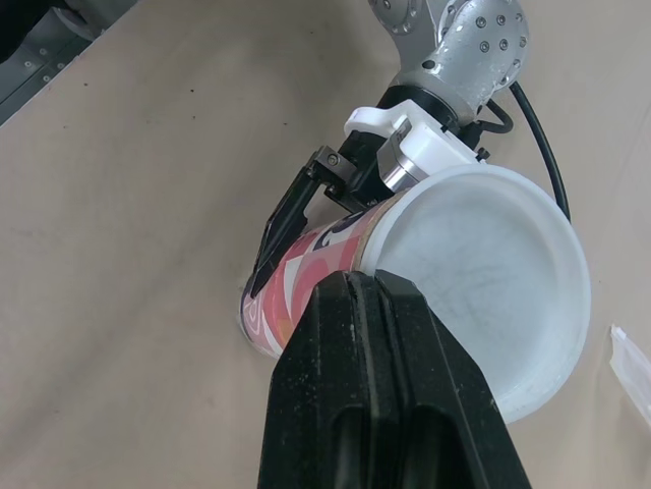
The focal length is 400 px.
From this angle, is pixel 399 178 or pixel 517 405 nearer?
pixel 517 405

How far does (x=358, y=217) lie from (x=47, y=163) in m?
0.187

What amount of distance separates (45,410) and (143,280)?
81mm

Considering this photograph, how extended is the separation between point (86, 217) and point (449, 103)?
20.4 centimetres

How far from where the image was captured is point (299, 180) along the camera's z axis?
19.3 cm

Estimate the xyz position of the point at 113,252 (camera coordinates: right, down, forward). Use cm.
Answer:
(-12.0, 0.4, 22.3)

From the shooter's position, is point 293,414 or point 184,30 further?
point 184,30

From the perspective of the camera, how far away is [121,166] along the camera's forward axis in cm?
22.7

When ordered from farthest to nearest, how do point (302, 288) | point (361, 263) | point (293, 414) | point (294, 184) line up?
point (294, 184) → point (302, 288) → point (361, 263) → point (293, 414)

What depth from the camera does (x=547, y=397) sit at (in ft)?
0.363

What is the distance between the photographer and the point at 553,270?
0.374ft

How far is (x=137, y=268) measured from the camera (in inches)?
8.95

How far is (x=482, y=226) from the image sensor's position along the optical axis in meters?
0.114

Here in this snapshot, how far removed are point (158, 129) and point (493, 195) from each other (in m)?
0.200

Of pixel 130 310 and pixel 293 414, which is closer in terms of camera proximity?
pixel 293 414

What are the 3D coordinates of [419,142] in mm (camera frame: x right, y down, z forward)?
(38, -43, 166)

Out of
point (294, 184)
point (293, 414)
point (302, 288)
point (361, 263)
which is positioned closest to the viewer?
point (293, 414)

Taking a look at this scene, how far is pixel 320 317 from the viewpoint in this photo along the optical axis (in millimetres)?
71

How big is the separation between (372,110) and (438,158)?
4.0 centimetres

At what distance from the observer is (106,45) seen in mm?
228

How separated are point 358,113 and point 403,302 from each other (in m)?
0.132

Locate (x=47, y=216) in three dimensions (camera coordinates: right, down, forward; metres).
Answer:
(-0.149, -0.015, 0.212)

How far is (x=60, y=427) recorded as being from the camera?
21.0 centimetres
